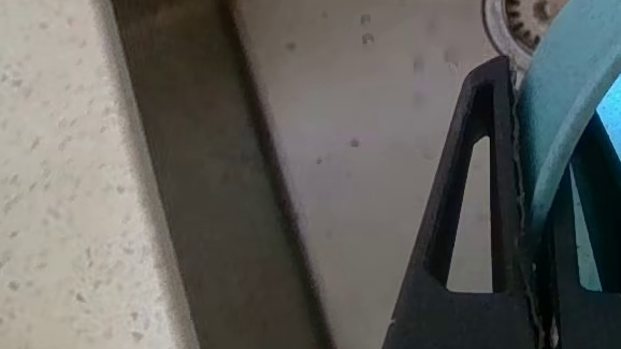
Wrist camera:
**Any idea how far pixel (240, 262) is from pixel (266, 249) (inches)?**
2.1 in

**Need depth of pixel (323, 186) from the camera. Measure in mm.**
515 mm

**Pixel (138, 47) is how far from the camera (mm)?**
342 mm

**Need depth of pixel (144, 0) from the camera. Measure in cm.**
37.3 cm

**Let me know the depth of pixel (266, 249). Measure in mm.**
439 mm

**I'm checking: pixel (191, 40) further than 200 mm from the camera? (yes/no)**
yes

